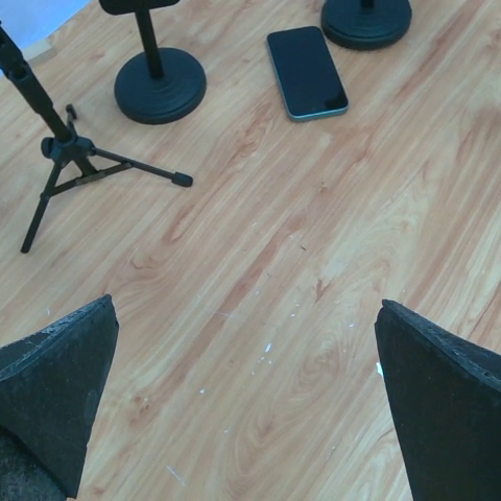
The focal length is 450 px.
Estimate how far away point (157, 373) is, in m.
0.411
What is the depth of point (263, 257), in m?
0.450
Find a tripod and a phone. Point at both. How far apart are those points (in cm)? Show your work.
Tripod: pixel (68, 148), depth ≈ 43.4 cm
Phone: pixel (311, 88), depth ≈ 52.7 cm
Offset in the image plane ≈ 26.4 cm
Depth offset = 52.7 − 43.4 = 9.3 cm
Distance = √(offset in the image plane² + depth offset²) = √(26.4² + 9.3²) = 28.0 cm
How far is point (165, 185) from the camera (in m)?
0.495
